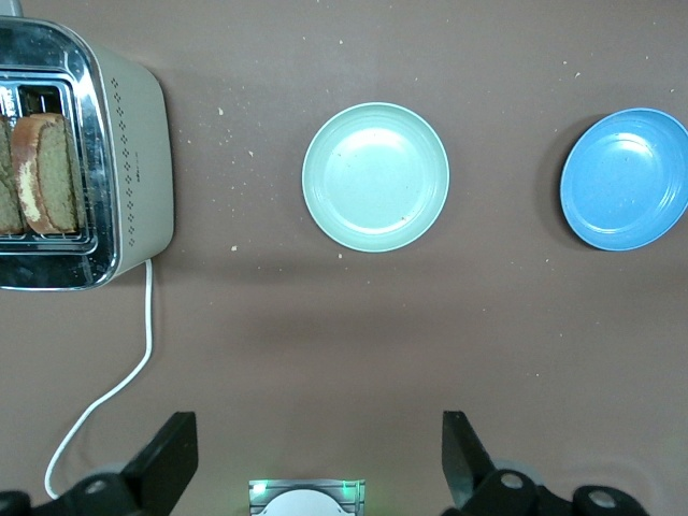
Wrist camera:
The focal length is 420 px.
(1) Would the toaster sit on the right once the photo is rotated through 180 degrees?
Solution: Yes.
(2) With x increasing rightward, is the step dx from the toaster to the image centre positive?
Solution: Yes.
